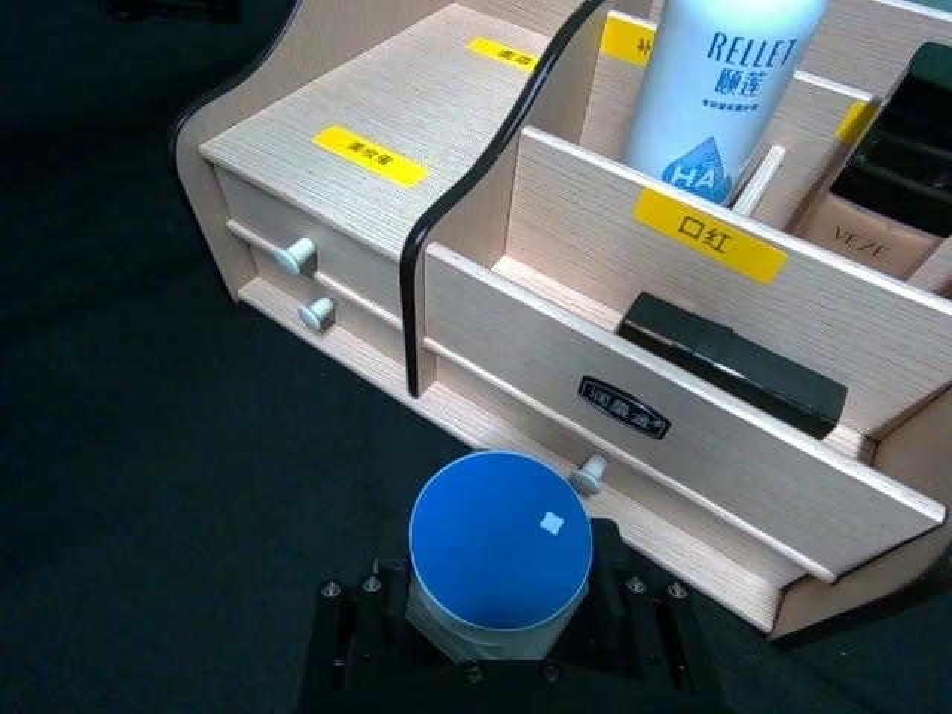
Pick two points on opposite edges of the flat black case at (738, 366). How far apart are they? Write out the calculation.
Physical span: about 7.6 cm
Edge pixels: (628, 311), (839, 416)
Span in pixels = sqrt((839 - 628)^2 + (416 - 311)^2) = 236 px
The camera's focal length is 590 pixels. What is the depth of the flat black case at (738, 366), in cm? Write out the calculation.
Depth = focal length * physical span / span in pixels = 590 * 7.6 / 236 = 19.0 cm
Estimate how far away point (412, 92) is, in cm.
25.9
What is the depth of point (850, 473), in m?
0.149
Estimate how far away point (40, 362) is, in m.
0.262
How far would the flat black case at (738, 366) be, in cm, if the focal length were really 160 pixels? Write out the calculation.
Depth = focal length * physical span / span in pixels = 160 * 7.6 / 236 = 5.2 cm
